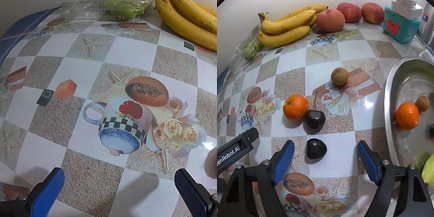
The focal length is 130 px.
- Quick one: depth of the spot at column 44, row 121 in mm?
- 153 millimeters.
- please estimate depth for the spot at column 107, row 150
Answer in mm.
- 131 millimeters.
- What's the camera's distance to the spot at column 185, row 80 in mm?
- 152 millimeters.
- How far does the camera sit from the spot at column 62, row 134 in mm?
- 143 millimeters.
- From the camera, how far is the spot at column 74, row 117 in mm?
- 150 millimeters.
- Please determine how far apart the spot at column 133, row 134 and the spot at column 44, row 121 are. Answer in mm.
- 108 millimeters.
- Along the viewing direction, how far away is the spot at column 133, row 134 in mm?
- 135 millimeters.
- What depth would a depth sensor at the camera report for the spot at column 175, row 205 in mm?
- 97 millimeters.
